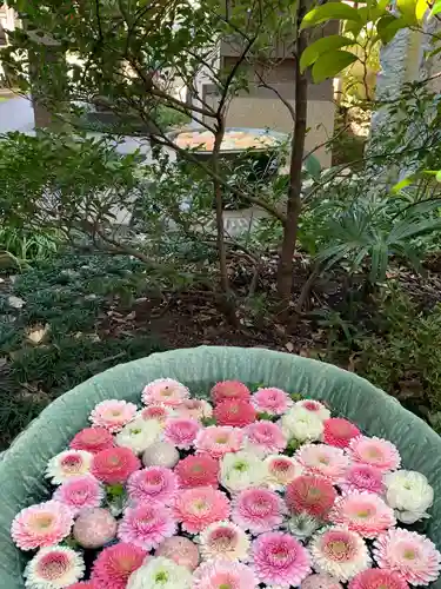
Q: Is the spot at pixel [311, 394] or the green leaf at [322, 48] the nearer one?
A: the green leaf at [322, 48]
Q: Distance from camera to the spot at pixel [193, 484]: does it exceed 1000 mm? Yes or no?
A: yes
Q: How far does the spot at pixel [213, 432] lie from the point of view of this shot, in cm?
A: approximately 178.0 cm
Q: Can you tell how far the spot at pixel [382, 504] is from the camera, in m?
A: approximately 1.628 m
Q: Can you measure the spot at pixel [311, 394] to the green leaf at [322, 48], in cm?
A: approximately 73.8 cm
